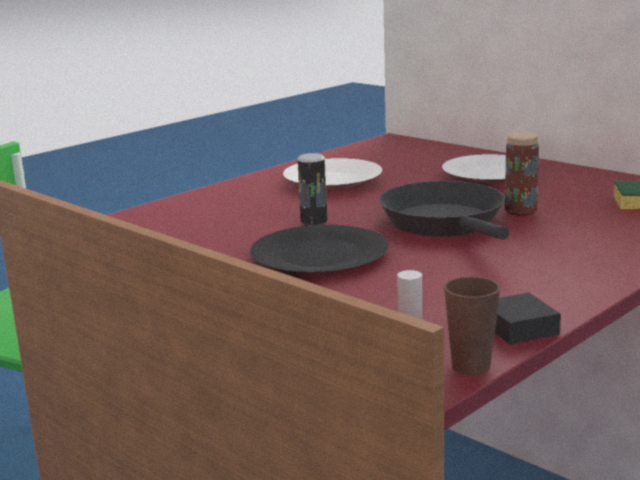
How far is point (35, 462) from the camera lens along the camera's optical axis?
262.8 centimetres

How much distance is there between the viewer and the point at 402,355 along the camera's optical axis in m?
1.133

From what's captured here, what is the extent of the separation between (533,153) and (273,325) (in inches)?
29.45

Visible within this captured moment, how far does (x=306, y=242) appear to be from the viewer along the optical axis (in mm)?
1745

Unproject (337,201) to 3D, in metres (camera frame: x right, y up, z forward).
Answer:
(0.037, 0.080, 1.992)

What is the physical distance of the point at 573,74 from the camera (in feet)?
6.991

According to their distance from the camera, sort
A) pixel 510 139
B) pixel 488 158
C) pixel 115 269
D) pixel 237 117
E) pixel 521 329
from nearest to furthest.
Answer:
pixel 521 329 < pixel 115 269 < pixel 510 139 < pixel 488 158 < pixel 237 117

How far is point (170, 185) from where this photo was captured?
5.238 meters

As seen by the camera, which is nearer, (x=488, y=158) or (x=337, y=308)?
(x=337, y=308)

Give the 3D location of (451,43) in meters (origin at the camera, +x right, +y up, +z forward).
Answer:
(0.323, 0.482, 2.343)

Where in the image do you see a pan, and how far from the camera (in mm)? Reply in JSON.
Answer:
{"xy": [444, 205], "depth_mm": 1921}

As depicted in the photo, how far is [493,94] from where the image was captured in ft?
7.532

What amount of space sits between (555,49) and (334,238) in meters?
0.767

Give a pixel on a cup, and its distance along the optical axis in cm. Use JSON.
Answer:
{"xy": [471, 322], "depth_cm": 120.6}

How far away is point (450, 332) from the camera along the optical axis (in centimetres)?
123.5

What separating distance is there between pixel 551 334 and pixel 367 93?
6.330 meters

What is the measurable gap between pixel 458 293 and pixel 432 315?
0.564ft

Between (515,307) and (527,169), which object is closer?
(515,307)

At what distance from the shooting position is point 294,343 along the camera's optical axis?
1.272m
